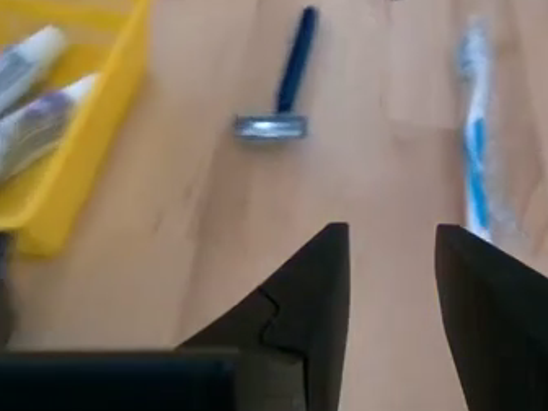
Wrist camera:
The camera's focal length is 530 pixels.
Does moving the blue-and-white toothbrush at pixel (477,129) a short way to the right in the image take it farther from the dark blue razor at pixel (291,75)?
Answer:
yes
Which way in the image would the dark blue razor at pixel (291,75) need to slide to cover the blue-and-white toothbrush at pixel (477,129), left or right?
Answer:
right
